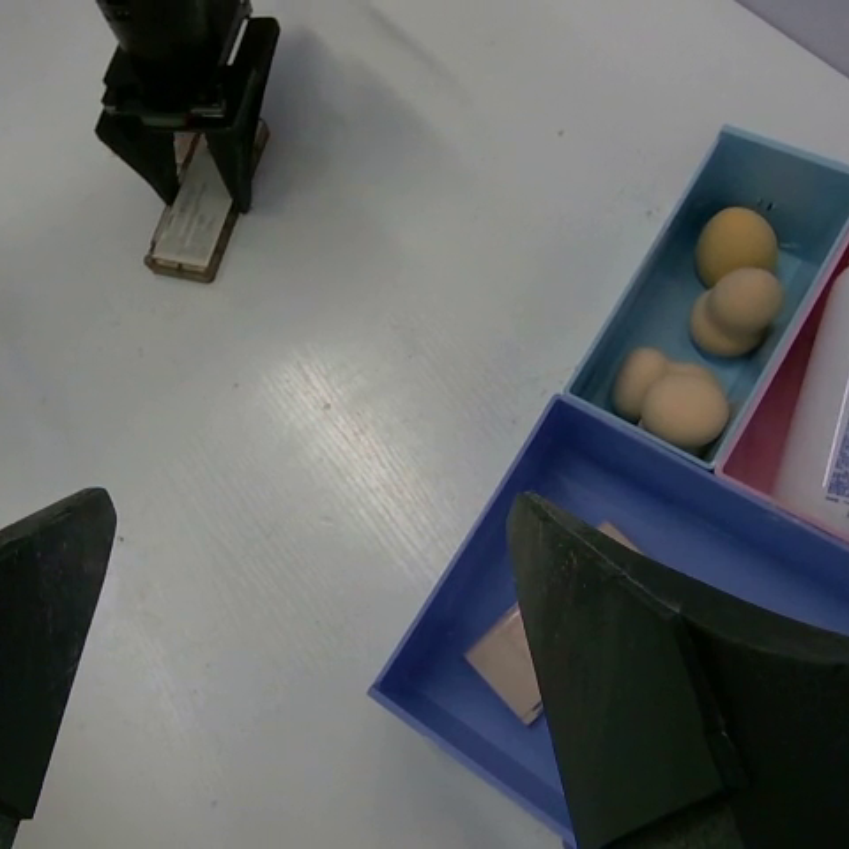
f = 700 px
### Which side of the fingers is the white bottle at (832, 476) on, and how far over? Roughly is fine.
23 cm right.

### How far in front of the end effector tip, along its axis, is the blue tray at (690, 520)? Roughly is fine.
11 cm.

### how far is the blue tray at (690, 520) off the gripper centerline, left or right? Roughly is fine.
19 cm right.

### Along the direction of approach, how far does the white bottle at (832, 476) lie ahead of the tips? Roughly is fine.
10 cm.

